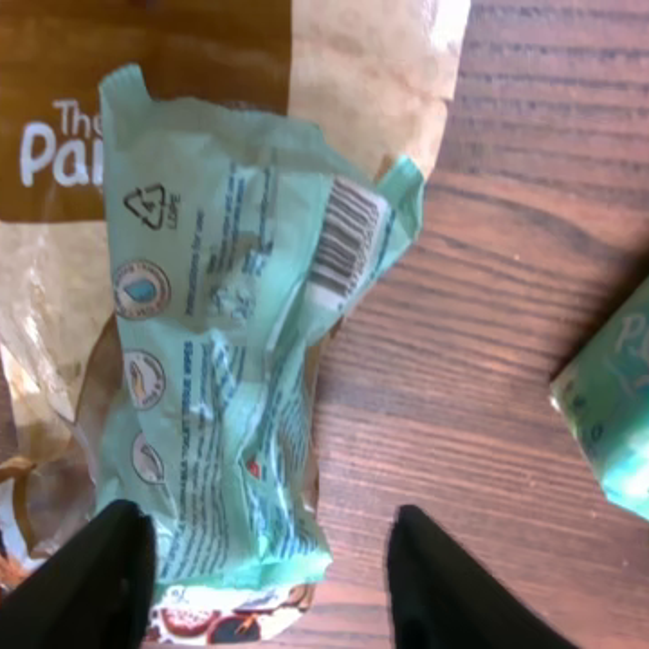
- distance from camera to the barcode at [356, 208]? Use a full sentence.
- The z-distance from the camera to the barcode at [356, 208] is 12.7 cm.
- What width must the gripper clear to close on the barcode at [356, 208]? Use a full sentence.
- A grasp on the barcode at [356, 208] requires a jaw opening of about 1.2 cm.
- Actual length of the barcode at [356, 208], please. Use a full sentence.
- End to end, the barcode at [356, 208] spans about 2.6 cm.
